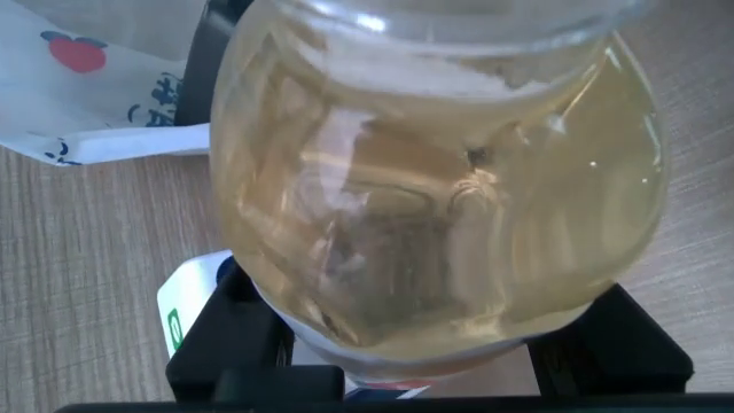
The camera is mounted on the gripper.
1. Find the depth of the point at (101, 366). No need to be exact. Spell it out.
seventeen centimetres
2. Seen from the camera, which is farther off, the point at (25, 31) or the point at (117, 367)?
the point at (25, 31)
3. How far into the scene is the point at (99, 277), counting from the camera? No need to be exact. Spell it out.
eighteen centimetres
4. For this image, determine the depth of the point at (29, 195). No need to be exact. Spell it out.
eighteen centimetres
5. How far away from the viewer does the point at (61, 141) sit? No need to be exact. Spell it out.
sixteen centimetres
